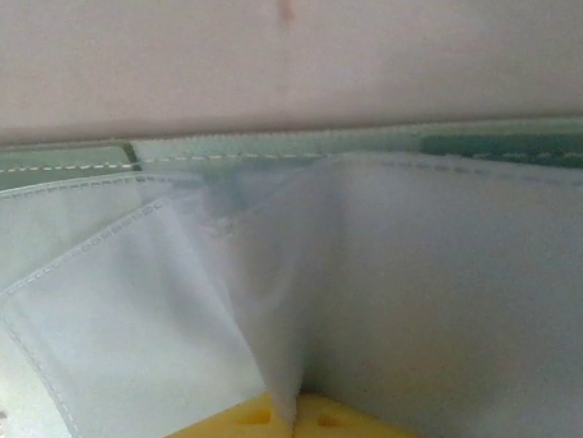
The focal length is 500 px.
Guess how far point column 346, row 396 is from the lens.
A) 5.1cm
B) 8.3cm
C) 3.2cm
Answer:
B
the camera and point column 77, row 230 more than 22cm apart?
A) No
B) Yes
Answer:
A
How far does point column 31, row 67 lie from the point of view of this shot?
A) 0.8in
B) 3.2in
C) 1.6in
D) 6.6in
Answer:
B
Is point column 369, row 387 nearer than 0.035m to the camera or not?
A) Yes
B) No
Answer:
B
